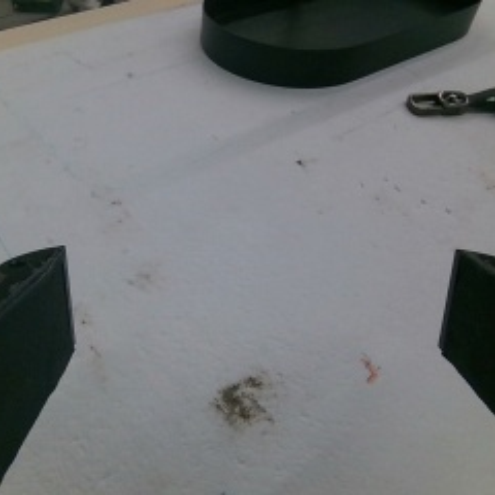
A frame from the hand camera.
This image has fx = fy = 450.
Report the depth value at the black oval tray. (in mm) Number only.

413

